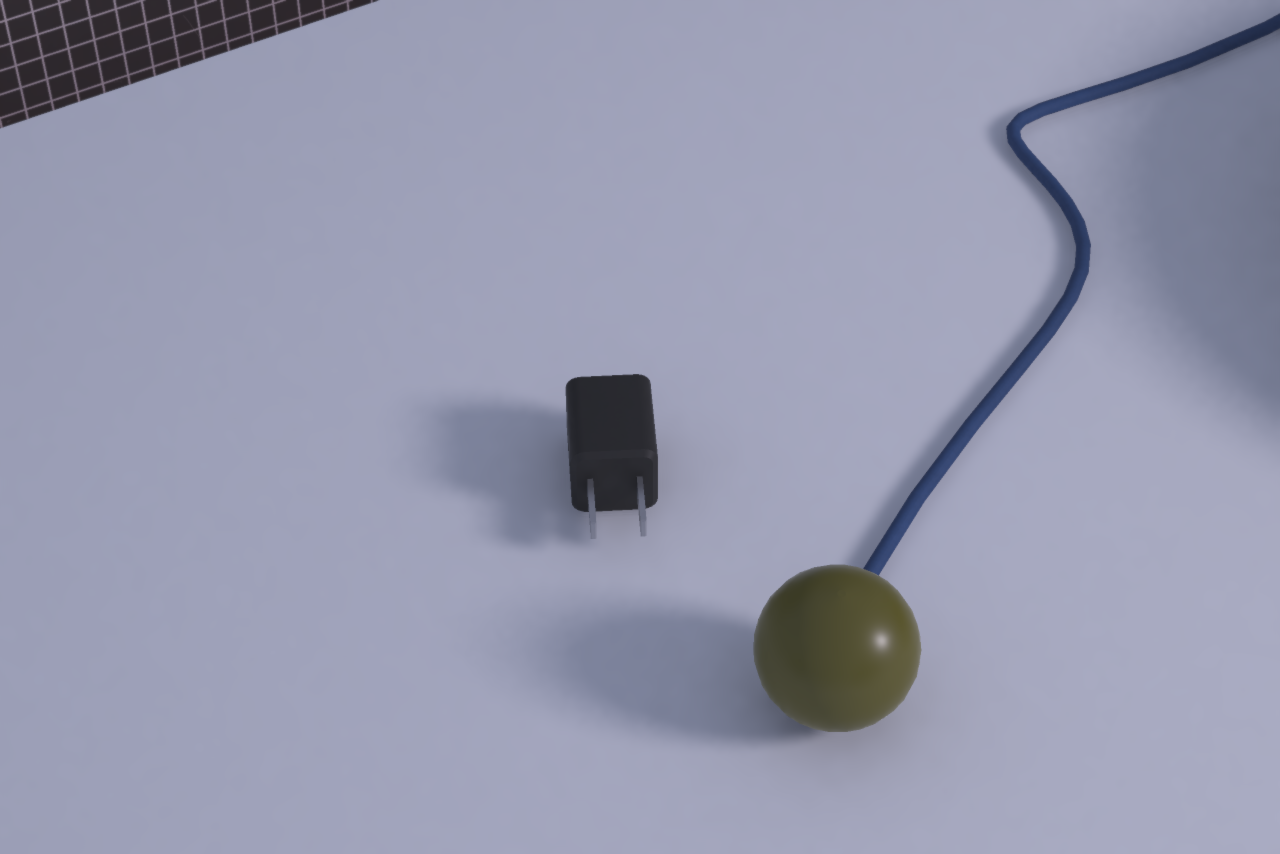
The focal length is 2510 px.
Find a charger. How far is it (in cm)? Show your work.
Location: (612, 445)
Edges: (608, 375), (616, 510)
Size in the image = √((616 − 608)² + (510 − 375)²) = 135 px
Real size ≈ 3.6 cm
Distance from the camera = focal length × real size / size in the image = 2510 × 3.6 / 135 = 66.9 cm
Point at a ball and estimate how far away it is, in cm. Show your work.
Location: (837, 648)
Edges: (754, 648), (920, 648)
Size in the image = 920 − 754 = 166 px
Real size ≈ 3.9 cm
Distance from the camera = focal length × real size / size in the image = 2510 × 3.9 / 166 = 59.0 cm
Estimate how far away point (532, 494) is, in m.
0.658
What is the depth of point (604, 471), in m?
0.641
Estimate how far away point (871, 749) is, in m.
0.600
